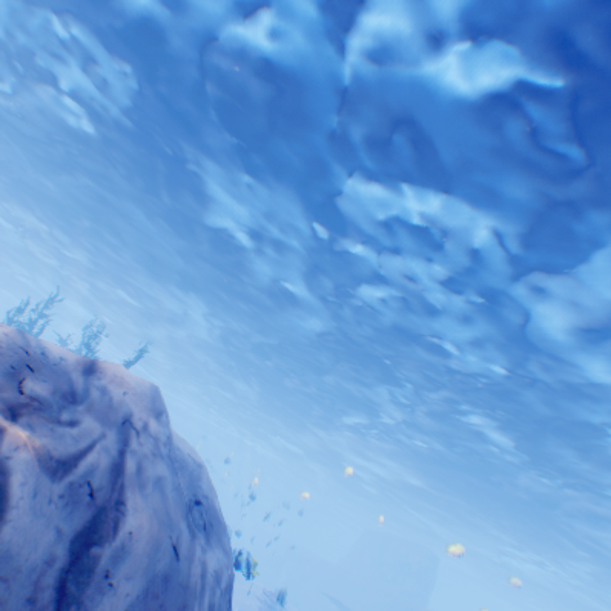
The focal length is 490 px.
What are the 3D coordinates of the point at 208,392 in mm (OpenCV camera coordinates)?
(-8619, 7622, 41489)

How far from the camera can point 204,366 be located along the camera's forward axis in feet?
112

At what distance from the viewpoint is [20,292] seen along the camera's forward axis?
46002mm

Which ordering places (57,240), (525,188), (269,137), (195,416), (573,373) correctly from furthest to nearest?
(195,416) → (57,240) → (573,373) → (269,137) → (525,188)

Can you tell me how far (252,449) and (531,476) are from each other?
3924 centimetres

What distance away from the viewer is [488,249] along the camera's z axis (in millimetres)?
12053

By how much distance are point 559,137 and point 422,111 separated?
232 cm

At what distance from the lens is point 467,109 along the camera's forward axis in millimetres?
9468

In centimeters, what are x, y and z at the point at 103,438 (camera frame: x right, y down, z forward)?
(-207, 136, 468)

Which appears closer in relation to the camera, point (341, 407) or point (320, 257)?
point (320, 257)

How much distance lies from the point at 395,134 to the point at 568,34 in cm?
331

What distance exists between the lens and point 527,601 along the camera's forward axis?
164ft

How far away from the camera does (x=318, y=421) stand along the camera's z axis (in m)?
31.7

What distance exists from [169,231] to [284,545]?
41583mm

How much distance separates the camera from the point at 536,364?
49.2 feet

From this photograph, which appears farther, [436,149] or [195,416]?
[195,416]

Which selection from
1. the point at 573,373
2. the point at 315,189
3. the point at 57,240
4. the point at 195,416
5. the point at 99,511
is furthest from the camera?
the point at 195,416

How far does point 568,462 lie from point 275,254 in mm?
13449

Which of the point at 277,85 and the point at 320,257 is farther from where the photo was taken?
the point at 320,257

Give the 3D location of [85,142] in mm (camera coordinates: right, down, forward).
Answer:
(-7520, -5497, 16362)

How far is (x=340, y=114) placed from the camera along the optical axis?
10.8m

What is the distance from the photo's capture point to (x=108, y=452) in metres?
4.56

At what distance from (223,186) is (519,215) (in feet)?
26.3
